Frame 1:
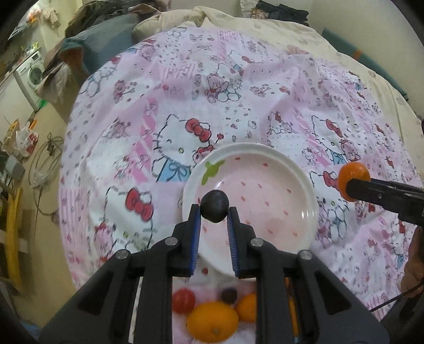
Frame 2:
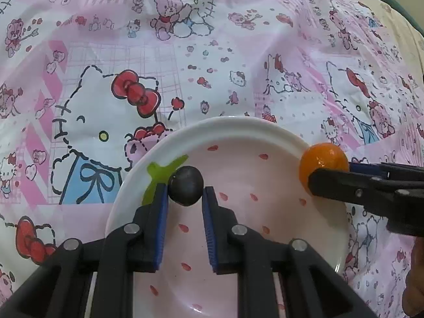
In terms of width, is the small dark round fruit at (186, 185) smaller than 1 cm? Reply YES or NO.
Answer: NO
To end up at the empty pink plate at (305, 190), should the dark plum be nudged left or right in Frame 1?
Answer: right
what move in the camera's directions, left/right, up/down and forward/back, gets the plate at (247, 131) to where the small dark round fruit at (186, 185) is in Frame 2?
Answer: 5.1 cm to the left / 3.4 cm down / 4.3 cm back
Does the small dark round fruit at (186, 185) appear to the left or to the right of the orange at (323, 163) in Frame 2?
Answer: left
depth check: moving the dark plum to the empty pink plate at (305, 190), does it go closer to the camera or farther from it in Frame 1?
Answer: farther
